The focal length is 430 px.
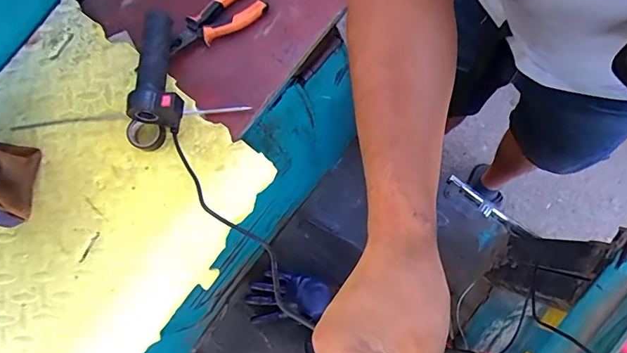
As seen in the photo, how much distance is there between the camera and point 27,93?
607 mm

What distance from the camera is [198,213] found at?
585 millimetres

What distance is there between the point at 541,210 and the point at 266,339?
0.895 m

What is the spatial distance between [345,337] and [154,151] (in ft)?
1.387

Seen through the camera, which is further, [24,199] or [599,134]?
[599,134]

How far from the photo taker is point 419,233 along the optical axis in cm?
27.2

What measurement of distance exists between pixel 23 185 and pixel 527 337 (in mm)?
784

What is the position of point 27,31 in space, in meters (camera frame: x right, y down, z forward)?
(-0.391, -0.199, 0.622)

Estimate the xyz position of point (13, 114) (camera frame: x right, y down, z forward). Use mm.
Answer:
(-402, -83, 608)

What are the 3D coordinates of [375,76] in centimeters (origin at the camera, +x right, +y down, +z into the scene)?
(4.7, -7.4, 31.8)

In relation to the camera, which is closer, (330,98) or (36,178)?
(36,178)

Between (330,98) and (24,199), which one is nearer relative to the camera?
(24,199)

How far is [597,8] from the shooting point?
0.297 meters

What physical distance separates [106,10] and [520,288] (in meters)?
0.804

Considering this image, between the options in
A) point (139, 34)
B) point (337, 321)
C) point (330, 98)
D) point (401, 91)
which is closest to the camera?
point (337, 321)

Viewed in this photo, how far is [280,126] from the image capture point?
67.9 centimetres

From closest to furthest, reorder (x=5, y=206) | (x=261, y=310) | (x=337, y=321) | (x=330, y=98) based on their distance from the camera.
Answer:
(x=337, y=321)
(x=5, y=206)
(x=330, y=98)
(x=261, y=310)

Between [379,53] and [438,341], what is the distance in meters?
0.203

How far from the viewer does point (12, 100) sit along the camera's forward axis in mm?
610

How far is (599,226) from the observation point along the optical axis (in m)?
1.238

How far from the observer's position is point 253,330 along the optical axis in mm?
961

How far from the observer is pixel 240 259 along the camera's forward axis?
2.782 feet

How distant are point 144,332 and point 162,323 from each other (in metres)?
0.024
